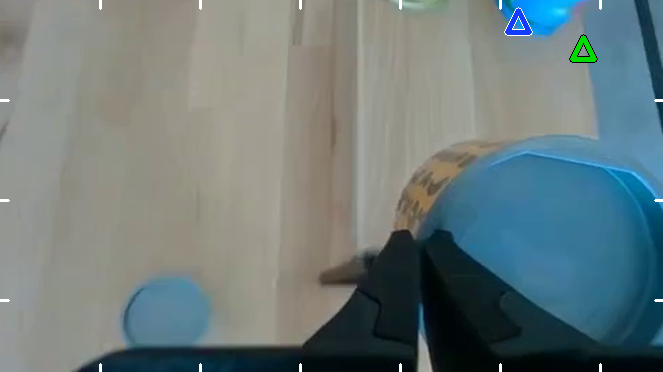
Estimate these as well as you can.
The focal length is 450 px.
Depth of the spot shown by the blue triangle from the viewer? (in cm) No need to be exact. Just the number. 34
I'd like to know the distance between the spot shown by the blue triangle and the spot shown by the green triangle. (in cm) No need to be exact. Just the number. 6
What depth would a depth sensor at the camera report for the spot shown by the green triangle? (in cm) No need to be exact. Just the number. 35
